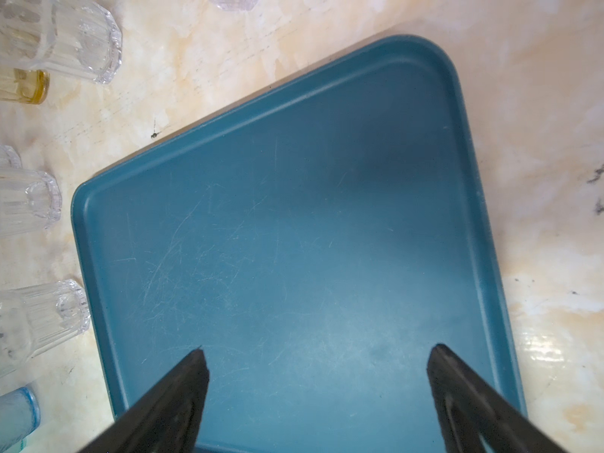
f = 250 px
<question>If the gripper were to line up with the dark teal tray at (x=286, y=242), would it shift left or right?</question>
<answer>left</answer>
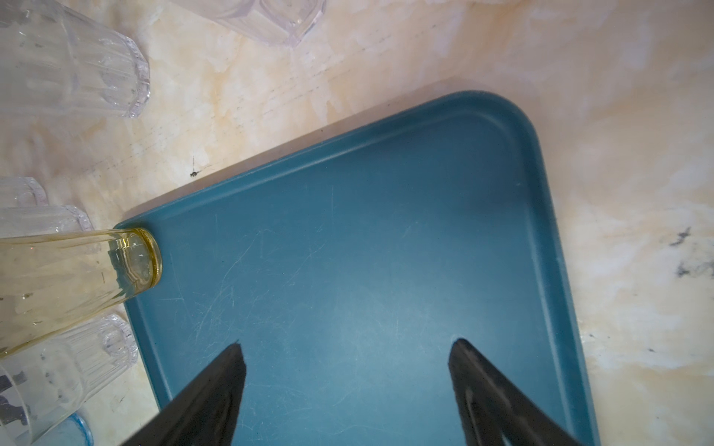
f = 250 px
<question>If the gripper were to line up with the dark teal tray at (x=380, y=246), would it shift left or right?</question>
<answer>right</answer>
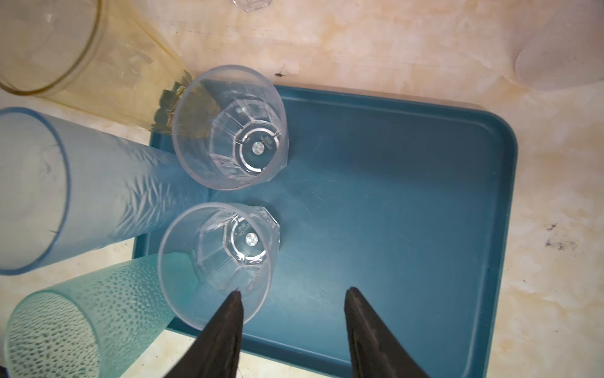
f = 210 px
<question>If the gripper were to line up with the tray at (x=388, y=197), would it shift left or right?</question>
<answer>right</answer>
